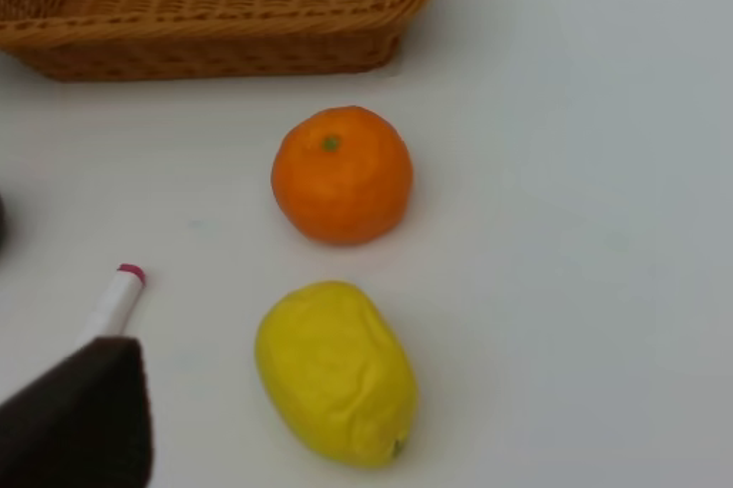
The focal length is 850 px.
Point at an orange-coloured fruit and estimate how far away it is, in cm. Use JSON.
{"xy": [340, 181], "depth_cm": 41.5}
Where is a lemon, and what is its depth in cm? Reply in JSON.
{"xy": [335, 369], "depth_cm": 34.6}
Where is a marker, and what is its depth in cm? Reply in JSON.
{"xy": [107, 322], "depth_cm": 42.2}
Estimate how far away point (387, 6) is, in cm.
48.5
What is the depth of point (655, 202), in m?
0.456
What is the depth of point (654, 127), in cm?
49.4
